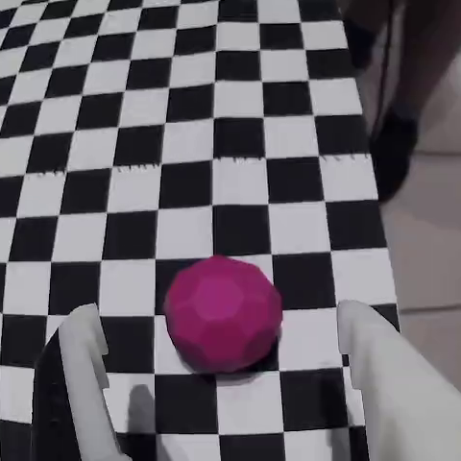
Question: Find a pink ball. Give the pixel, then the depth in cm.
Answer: (224, 311), 13.5 cm

